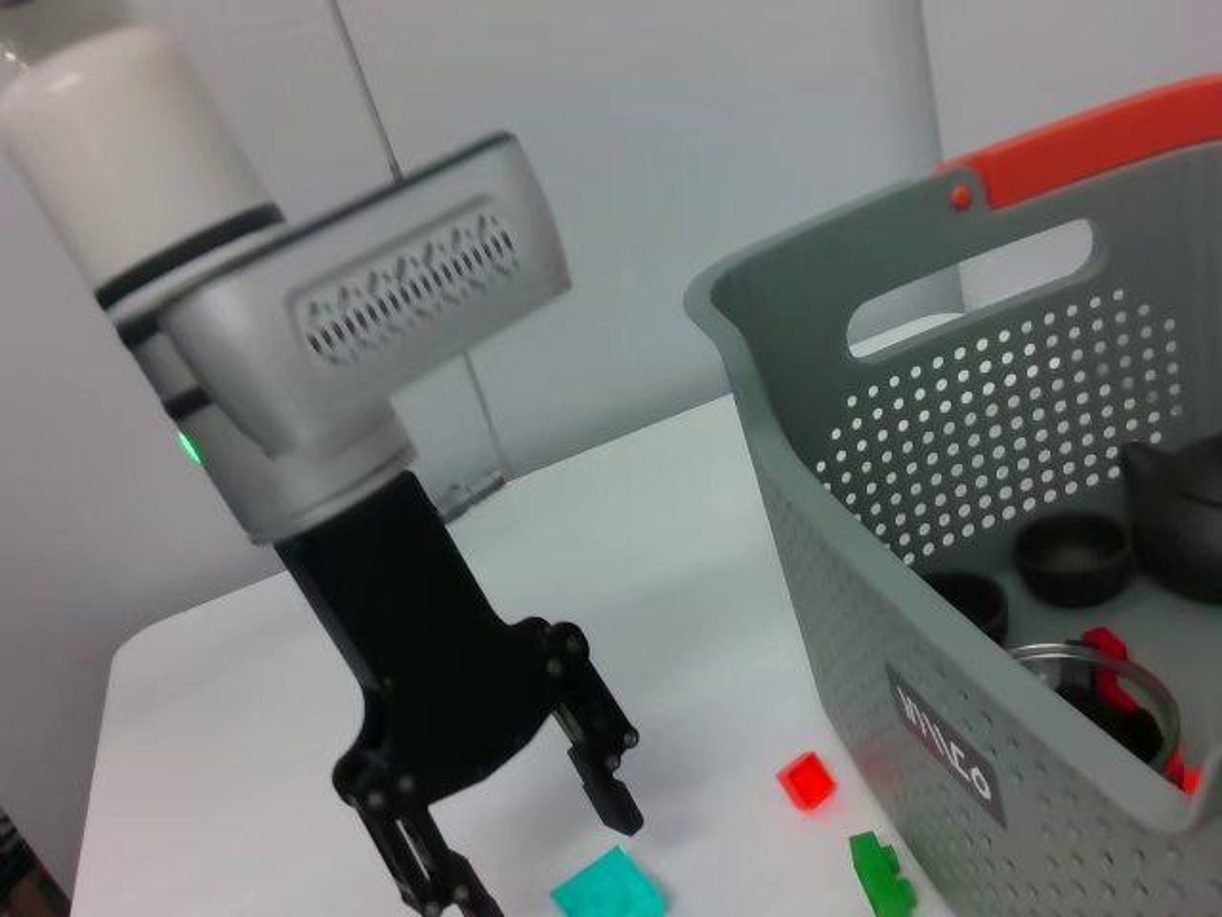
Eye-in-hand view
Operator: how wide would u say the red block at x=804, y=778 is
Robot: That'd be about 19 millimeters.
